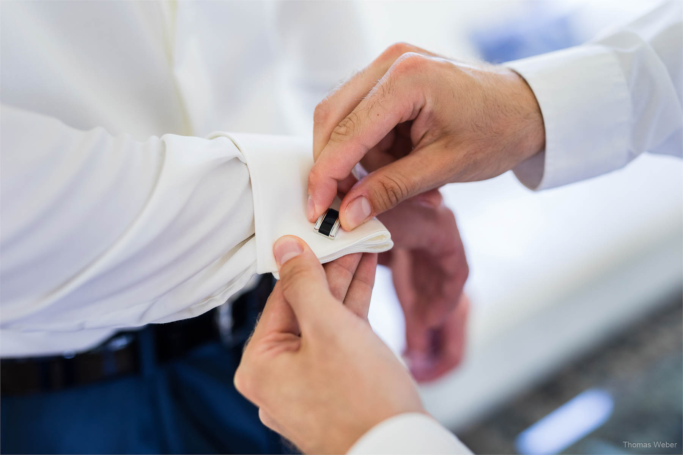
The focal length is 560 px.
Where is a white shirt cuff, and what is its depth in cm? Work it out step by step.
Location: (291, 200)
Opposite edges: (222, 132), (343, 255)
Size in the image = sqrt((343 - 222)^2 + (255 - 132)^2) = 173 px
Actual size ≈ 9.5 cm
Distance from the camera = focal length * actual size / size in the image = 560 * 9.5 / 173 = 30.8 cm
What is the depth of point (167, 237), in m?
0.271
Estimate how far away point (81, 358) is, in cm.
35.9
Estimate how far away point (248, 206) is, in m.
0.295
